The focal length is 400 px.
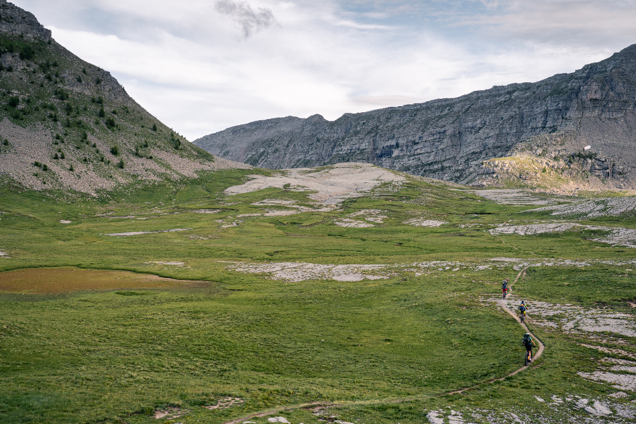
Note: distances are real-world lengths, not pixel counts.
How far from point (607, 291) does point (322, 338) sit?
44.1m

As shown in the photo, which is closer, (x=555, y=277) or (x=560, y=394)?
(x=560, y=394)

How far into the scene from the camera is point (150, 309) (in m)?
54.2

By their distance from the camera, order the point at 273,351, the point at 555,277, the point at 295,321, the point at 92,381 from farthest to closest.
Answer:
the point at 555,277 > the point at 295,321 > the point at 273,351 > the point at 92,381

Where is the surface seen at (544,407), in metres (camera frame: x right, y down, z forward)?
(16.24, 14.03, 28.61)

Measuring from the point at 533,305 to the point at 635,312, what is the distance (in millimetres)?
11231

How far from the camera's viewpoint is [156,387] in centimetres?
3029

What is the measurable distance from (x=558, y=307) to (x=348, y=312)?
28.6 meters

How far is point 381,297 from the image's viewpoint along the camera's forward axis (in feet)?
220

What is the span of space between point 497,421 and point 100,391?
2763 centimetres

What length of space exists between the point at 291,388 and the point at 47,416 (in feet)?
54.0

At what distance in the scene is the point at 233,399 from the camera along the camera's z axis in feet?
96.7

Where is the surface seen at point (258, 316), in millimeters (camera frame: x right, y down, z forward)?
(-7928, 14028, 53228)

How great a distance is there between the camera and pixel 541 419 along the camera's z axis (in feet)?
87.9

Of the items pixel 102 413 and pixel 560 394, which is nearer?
pixel 102 413

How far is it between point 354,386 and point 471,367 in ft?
39.9

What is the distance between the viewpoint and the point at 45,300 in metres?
54.5

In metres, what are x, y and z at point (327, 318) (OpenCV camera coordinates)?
(1.25, 14.52, 54.49)

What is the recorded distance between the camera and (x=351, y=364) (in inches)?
1536

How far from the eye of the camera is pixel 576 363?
36.5 metres

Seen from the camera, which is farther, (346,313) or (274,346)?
(346,313)

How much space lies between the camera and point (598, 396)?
29971 millimetres

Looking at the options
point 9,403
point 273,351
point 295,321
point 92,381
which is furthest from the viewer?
point 295,321
